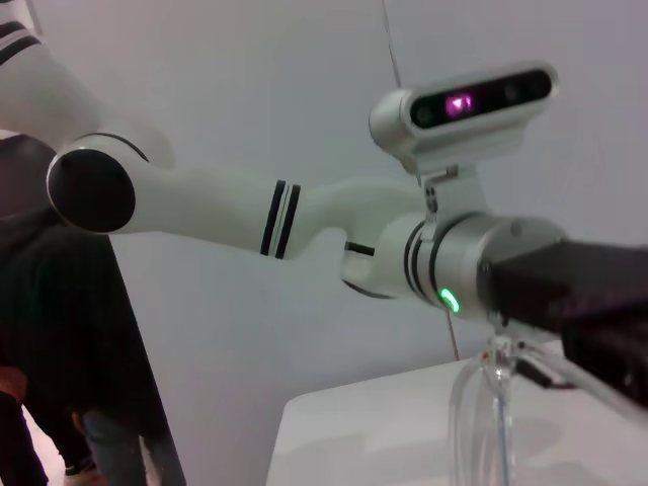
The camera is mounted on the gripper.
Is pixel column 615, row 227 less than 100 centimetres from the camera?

yes

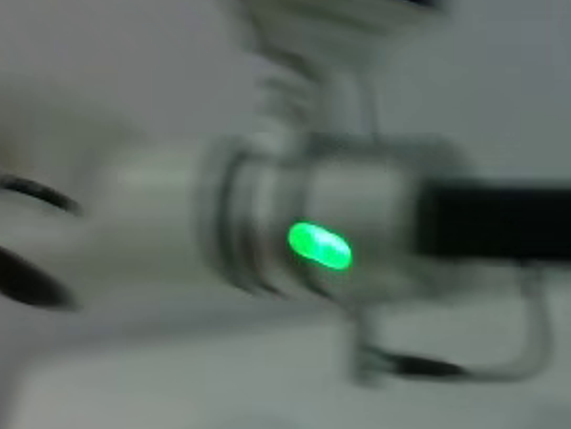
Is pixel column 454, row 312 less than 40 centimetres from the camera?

no

